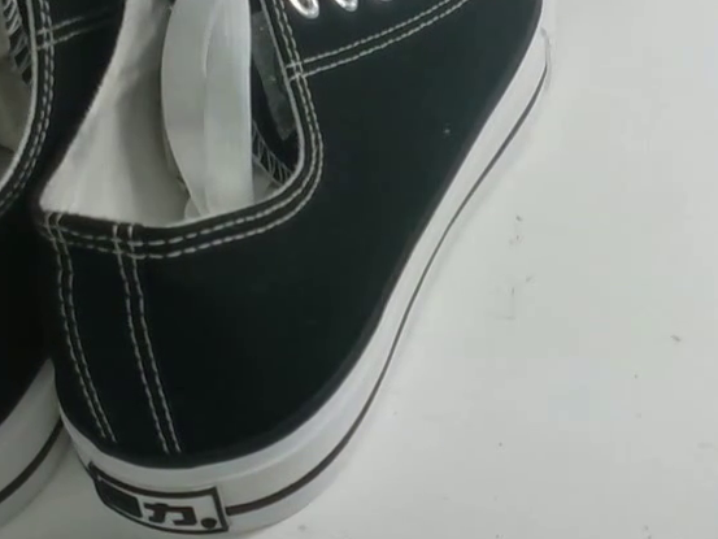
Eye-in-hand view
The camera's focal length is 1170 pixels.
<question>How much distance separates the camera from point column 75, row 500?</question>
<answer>about 290 millimetres</answer>
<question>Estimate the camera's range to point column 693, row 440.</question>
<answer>about 276 millimetres</answer>
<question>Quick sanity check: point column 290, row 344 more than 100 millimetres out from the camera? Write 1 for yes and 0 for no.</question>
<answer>1</answer>
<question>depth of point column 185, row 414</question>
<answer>about 244 millimetres</answer>
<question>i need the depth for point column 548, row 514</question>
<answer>about 267 millimetres</answer>
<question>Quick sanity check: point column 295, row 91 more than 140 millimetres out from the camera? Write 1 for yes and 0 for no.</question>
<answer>1</answer>
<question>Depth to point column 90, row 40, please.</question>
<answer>about 277 millimetres</answer>
